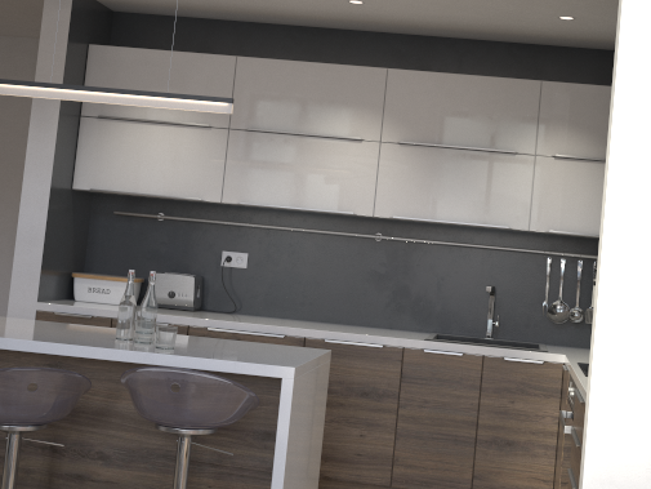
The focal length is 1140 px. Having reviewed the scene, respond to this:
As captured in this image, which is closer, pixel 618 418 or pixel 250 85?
pixel 618 418

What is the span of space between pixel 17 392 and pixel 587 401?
191 centimetres

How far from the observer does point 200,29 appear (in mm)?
6555

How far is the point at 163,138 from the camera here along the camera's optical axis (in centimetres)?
625

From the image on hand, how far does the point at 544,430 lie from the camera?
5.62 metres

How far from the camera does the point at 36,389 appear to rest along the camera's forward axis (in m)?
4.35

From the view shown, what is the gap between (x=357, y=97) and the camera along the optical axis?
6080 millimetres

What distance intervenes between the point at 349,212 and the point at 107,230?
1.47 metres

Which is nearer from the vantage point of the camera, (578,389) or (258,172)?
(578,389)

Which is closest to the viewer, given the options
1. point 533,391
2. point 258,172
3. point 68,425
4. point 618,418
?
point 618,418

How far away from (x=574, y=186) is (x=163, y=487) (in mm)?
2744

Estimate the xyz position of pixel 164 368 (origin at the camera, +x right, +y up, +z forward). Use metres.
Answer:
(-0.52, -0.40, 3.80)

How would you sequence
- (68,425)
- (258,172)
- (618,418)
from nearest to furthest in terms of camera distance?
1. (618,418)
2. (68,425)
3. (258,172)

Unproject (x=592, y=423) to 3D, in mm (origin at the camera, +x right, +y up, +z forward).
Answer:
(898, -603, 3827)

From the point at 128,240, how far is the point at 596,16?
9.54 feet

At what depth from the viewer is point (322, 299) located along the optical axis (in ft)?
21.0

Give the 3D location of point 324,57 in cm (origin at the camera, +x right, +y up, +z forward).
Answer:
(-1, 106, 643)

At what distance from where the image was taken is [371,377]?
18.9ft

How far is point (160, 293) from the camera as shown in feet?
20.9

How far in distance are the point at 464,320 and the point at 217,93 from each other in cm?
183

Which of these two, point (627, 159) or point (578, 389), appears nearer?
point (627, 159)

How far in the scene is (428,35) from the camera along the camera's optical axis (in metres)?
6.33

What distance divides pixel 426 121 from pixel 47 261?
2103 mm
